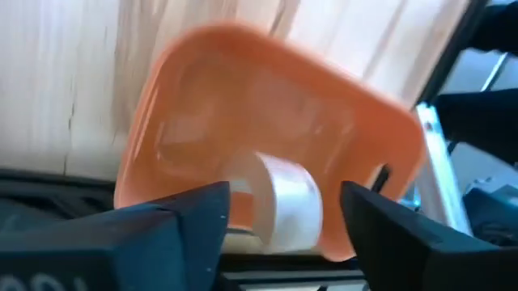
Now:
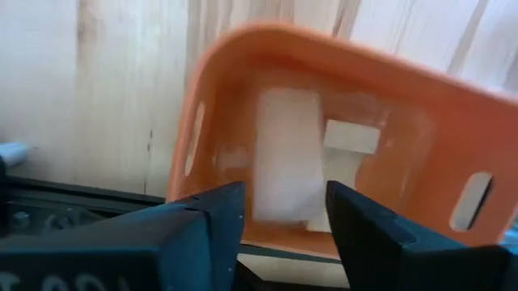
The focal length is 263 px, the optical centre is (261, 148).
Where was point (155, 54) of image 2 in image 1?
[79, 16]
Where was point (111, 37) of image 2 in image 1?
out of view
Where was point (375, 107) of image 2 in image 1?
[306, 97]
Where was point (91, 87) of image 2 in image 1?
out of view
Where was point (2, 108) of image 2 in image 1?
out of view
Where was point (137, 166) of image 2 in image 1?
[55, 144]
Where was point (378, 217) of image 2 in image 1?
on the gripper
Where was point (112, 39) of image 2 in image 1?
out of view
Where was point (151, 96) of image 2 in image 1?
[73, 65]
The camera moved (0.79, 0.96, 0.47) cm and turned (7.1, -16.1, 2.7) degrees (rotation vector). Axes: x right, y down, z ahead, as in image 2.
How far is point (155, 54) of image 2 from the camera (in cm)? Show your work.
Match in image 1: (79, 16)
Lens distortion: small
Without the rotation = (79, 16) rotated by (-7.1, 16.1, -2.7) degrees = (174, 74)
Parallax in y = 74 - 54 = 20 px
Pixels from centre = 74 - 148 = -74 px
Depth = (focal length × move down - pixels from centre × move ahead) / parallax = (263 × 0.96 - (-74) × 0.47) / 20 = (252.48 - (-34.78)) / 20 = 287.26 / 20 = 14.4 cm
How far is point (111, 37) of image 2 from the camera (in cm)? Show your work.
Match in image 1: out of view, so can't triangulate
Depth by eye ≈ 13.9 cm
